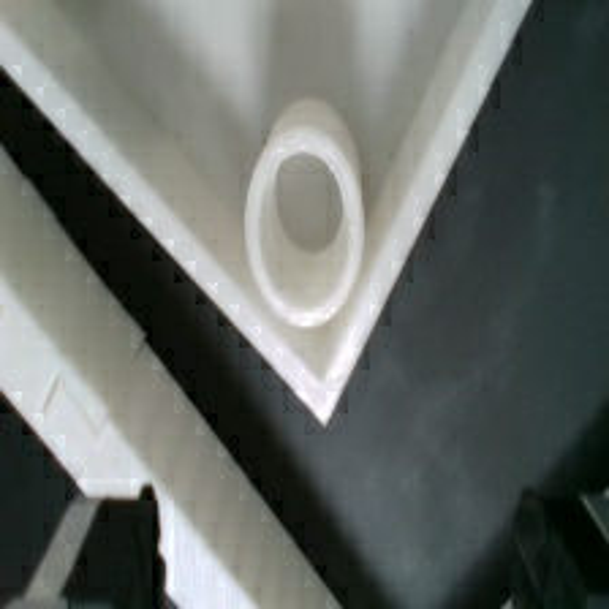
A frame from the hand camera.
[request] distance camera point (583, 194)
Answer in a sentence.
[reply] Measured from the camera, point (583, 194) is 13.9 centimetres away.
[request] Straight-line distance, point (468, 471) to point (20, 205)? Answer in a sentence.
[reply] Taking depth into account, point (468, 471) and point (20, 205) are 16.8 centimetres apart.
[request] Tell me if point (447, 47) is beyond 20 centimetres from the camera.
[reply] Nope
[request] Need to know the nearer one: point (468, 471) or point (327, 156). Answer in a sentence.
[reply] The nearer to the camera, of point (468, 471) and point (327, 156), is point (327, 156).
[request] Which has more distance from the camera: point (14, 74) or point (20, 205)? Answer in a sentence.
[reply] Checking point (20, 205) against point (14, 74), the farther from the camera turns out to be point (20, 205).
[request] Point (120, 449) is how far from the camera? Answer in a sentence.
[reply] The camera sees point (120, 449) at a depth of 13.9 centimetres.
